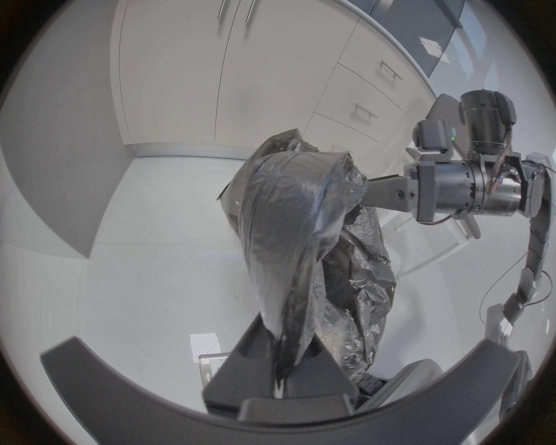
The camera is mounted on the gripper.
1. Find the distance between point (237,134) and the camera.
Around 55.9 cm.
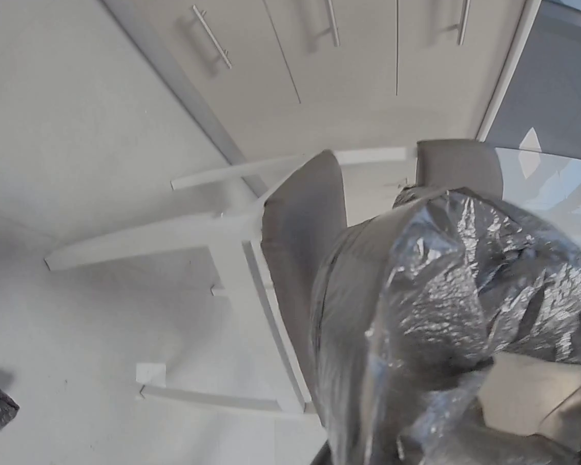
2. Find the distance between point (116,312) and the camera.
Around 49.8 cm.
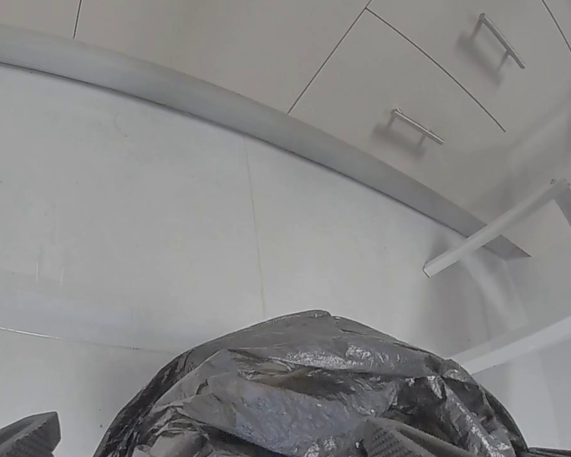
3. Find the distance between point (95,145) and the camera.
Around 44.6 cm.
